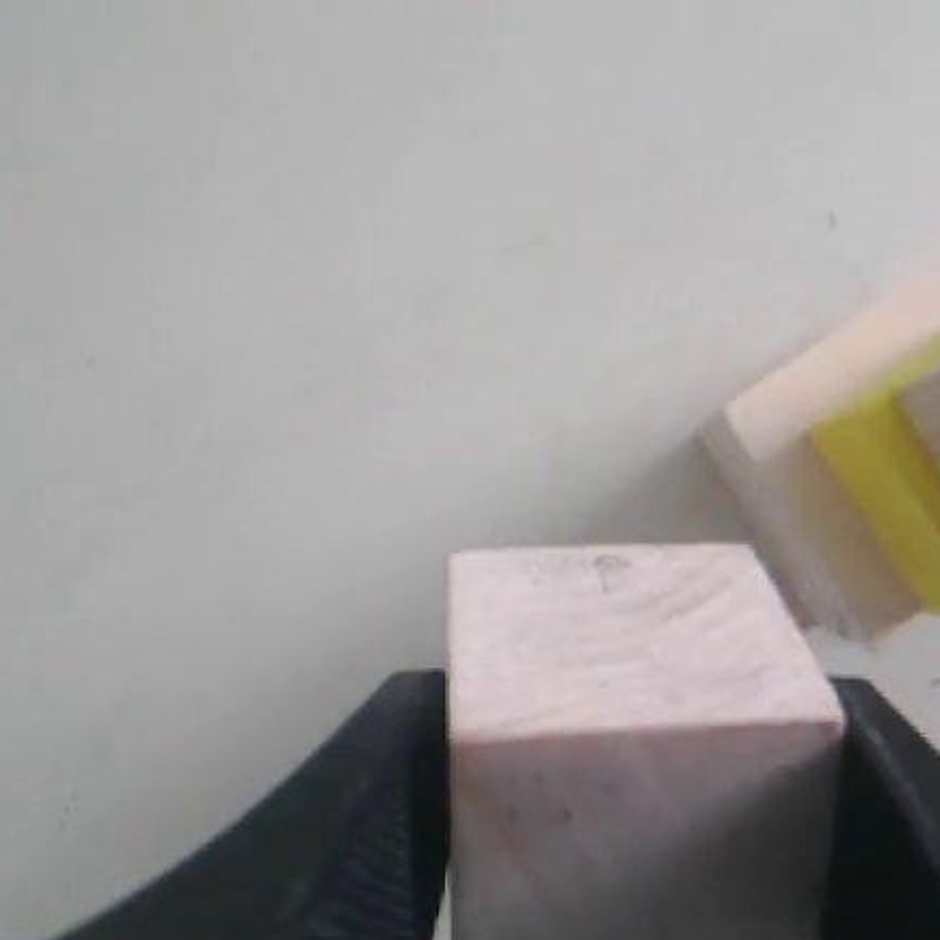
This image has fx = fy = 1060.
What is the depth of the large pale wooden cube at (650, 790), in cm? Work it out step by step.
True span ≈ 3.6 cm
Edge pixels: (453, 793), (833, 788)
Apparent span = √((833 − 453)² + (793 − 788)²) = 380 px
Distance from the camera = focal length × true span / apparent span = 1060 × 3.6 / 380 = 10.0 cm
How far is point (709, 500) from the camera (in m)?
0.373
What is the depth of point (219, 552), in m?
0.366
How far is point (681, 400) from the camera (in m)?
0.374
